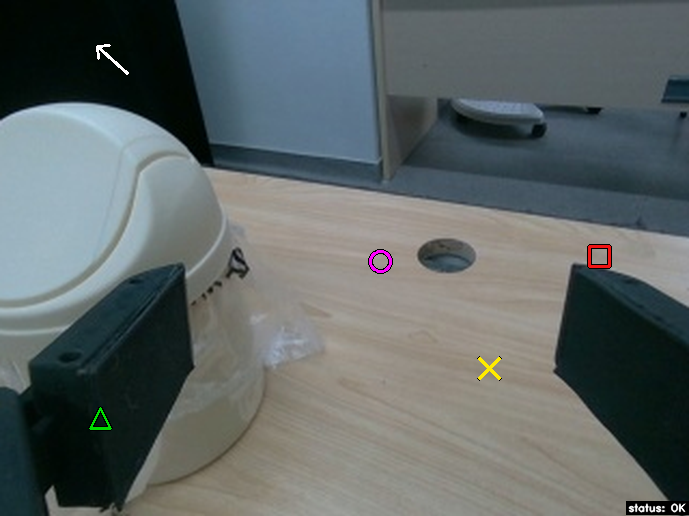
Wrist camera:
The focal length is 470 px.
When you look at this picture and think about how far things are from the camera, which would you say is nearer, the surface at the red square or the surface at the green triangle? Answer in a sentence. For the surface at the red square versus the surface at the green triangle, closer to the camera is the surface at the green triangle.
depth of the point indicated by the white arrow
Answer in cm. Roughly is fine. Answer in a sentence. The distance between the lens and the point indicated by the white arrow is 150 cm.
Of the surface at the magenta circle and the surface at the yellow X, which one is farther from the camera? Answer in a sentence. Of the two, the surface at the yellow X and the surface at the magenta circle, the farther is the surface at the magenta circle.
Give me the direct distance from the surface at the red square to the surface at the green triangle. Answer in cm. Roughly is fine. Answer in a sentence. The actual distance between the surface at the red square and the surface at the green triangle is close to 41 cm.
